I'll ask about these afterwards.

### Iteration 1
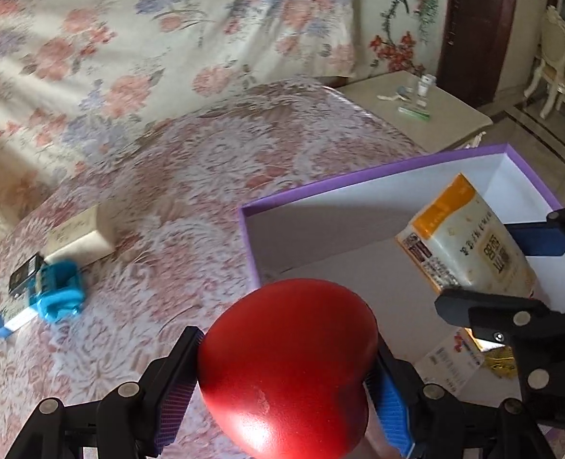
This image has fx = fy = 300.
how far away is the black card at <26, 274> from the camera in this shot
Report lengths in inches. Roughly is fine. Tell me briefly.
Roughly 12 inches.
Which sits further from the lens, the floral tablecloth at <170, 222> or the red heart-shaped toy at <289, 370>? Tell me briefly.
The floral tablecloth, I'd say.
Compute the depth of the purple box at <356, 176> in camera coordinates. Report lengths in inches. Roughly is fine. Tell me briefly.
Somewhere near 9 inches.
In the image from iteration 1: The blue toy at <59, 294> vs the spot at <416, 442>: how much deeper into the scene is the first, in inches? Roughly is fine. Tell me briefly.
It's 9 inches farther away.

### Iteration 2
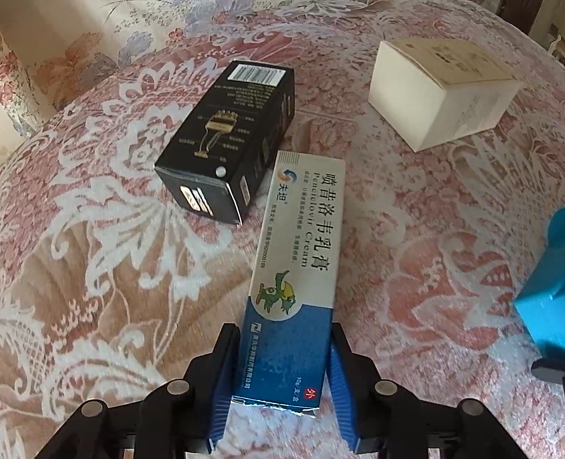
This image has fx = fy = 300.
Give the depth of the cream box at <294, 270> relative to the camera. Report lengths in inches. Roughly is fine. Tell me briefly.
Around 5 inches.

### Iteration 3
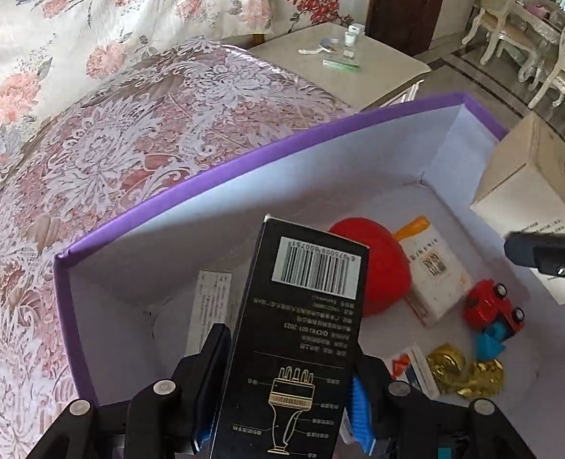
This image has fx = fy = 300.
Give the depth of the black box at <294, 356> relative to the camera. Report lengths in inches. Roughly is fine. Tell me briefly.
Approximately 3 inches.
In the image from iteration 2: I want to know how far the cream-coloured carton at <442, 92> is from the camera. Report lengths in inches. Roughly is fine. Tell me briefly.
It's about 5 inches away.
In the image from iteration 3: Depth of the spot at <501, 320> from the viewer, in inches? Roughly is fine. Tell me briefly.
Roughly 7 inches.
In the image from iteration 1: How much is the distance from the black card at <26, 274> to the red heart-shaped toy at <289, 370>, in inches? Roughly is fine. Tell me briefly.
About 17 inches.
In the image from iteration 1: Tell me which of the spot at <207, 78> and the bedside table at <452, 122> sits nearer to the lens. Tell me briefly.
The spot at <207, 78>.
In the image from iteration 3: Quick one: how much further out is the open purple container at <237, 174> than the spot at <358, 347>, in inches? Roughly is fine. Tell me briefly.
About 2 inches further away.
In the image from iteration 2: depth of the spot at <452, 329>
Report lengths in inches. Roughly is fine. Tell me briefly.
5 inches or so.
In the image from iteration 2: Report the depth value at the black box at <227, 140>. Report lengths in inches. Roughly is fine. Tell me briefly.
I'd say 5 inches.
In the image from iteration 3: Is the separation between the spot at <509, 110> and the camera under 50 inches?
no
